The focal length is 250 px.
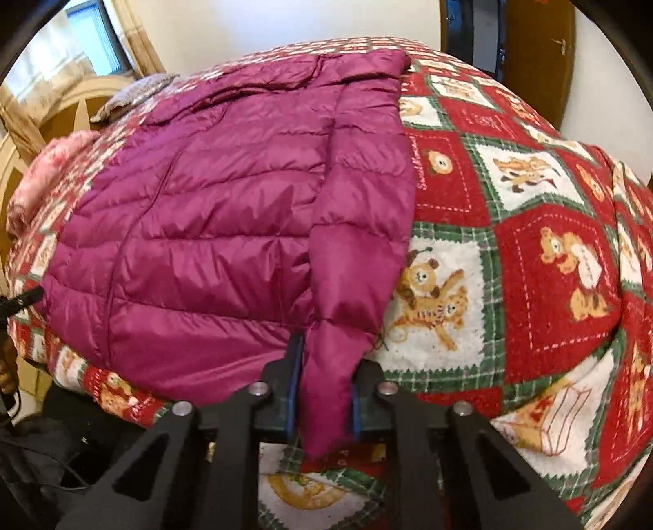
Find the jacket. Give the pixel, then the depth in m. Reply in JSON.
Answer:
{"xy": [229, 228], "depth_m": 0.152}

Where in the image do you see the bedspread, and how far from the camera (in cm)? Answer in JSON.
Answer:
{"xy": [531, 261], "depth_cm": 10.1}

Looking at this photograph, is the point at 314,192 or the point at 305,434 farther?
the point at 314,192

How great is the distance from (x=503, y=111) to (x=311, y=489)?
0.424 meters

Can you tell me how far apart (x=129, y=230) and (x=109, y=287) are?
0.176 ft

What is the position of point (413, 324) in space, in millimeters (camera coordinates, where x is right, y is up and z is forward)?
(54, -26, 134)

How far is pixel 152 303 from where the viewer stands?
152 millimetres

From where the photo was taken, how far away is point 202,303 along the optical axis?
5.64 inches

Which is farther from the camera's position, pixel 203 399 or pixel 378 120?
pixel 378 120

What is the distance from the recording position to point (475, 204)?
5.80 inches

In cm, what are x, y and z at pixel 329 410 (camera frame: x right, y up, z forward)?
(0.4, -5.0, 8.6)

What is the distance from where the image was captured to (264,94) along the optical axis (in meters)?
0.258

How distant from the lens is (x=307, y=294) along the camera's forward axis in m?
0.127

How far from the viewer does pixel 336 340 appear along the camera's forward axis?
97 mm

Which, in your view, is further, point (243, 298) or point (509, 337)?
point (243, 298)

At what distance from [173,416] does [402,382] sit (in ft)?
0.359

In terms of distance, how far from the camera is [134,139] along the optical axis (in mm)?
298

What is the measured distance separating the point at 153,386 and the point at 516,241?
25.8 centimetres

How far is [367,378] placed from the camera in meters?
0.086
